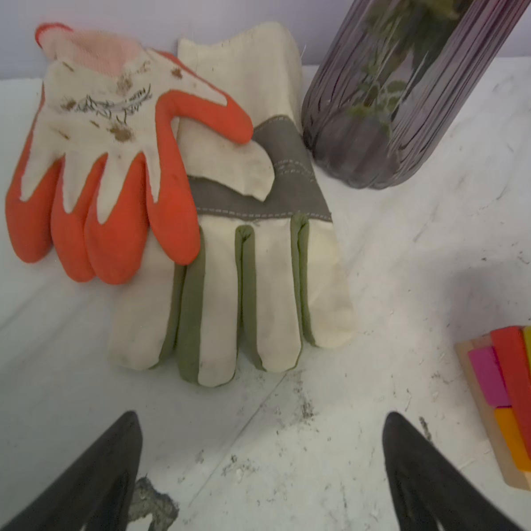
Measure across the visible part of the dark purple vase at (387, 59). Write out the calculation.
Real size ≈ 9.1 cm
Opposite edges: (339, 28), (461, 108)
Size in the image = √((461 − 339)² + (108 − 28)²) = 146 px
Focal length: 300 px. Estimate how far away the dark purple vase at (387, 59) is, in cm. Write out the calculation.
Distance from the camera = focal length × real size / size in the image = 300 × 9.1 / 146 = 18.7 cm
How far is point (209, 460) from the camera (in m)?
0.148
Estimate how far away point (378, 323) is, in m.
0.194
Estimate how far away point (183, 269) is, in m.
0.175
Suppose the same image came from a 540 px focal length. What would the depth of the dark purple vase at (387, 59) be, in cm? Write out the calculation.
Distance from the camera = focal length × real size / size in the image = 540 × 9.1 / 146 = 33.7 cm
